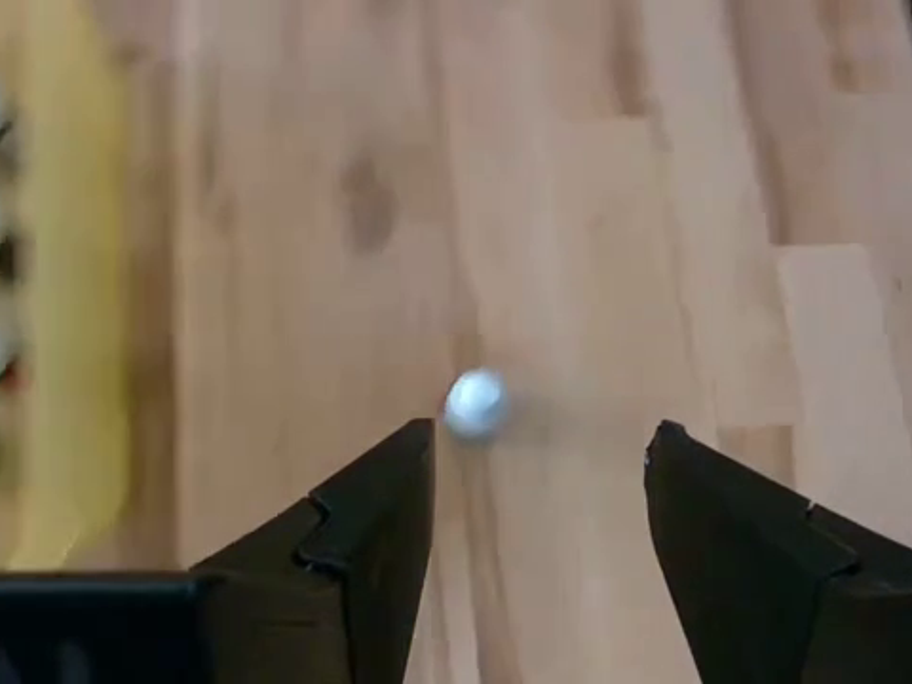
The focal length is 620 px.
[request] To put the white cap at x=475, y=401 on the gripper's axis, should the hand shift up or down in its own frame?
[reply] down
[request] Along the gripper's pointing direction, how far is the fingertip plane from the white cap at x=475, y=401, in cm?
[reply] ~6.6 cm
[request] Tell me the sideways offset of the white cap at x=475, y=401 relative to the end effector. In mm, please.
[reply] left: 17 mm
